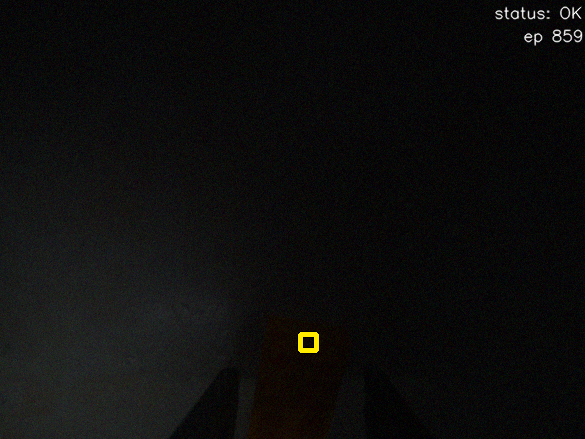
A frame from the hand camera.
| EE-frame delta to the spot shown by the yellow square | 0.1 cm right; 1.6 cm up; 0.0 cm back |
